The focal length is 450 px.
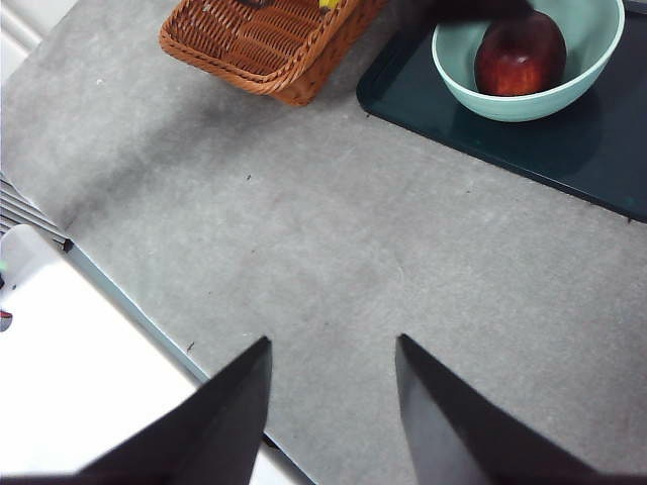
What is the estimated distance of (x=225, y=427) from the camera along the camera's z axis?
0.277 ft

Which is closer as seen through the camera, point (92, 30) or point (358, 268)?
point (358, 268)

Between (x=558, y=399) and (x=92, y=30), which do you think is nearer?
(x=558, y=399)

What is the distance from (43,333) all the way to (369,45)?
40.9 centimetres

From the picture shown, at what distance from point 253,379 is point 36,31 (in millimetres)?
1506

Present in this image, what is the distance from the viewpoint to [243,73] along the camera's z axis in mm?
380

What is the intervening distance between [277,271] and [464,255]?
14.6cm

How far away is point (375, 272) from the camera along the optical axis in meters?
0.336

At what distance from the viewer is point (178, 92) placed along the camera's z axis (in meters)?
0.504

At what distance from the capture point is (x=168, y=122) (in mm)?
490

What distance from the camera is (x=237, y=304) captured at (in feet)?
1.211

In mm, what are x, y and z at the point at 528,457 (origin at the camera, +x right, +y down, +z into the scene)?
(30, 33, 69)

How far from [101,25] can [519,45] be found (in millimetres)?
565

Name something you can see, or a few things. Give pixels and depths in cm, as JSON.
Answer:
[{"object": "plum", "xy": [521, 53], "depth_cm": 29.9}]

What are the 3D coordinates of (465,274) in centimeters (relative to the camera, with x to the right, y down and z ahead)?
(9.2, 2.3, 31.3)

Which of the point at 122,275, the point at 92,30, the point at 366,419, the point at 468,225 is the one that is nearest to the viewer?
the point at 366,419

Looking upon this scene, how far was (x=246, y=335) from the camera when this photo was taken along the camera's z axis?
1.163 feet

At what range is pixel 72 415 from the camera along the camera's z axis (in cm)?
38.4
